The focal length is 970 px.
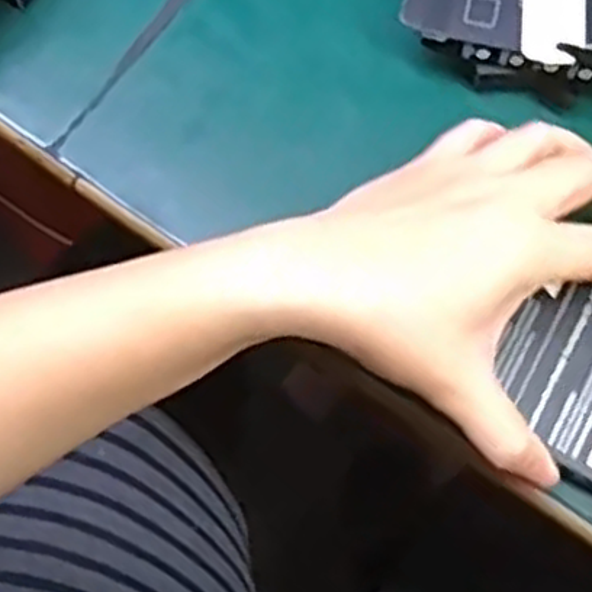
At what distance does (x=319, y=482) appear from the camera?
1.120 meters

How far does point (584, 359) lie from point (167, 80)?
0.715 feet

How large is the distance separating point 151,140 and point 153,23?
6.1 cm

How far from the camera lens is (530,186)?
1.202 feet

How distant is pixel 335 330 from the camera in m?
0.341

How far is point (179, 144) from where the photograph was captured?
429mm

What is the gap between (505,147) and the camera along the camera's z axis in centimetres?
38.5

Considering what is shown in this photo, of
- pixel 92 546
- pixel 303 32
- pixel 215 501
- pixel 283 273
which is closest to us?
pixel 283 273

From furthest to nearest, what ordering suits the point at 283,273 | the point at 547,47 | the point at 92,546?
1. the point at 92,546
2. the point at 547,47
3. the point at 283,273

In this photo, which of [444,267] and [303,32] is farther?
[303,32]

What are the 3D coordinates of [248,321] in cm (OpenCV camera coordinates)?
(-1.7, 0.9, 34.1)

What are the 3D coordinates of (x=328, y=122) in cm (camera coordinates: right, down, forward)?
(1.4, -7.8, 43.2)

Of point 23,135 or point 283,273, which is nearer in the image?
point 283,273

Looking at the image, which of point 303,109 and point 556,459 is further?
point 303,109

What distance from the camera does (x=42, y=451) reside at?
38.0 centimetres

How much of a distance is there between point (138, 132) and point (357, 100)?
0.326ft

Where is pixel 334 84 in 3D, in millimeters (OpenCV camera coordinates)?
(17, -96, 438)

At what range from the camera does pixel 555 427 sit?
0.369 meters

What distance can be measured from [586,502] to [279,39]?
0.788 feet

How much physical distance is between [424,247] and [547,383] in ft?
0.252

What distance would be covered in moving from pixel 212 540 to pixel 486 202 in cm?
35.4

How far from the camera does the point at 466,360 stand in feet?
1.143

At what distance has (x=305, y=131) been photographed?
1.412ft
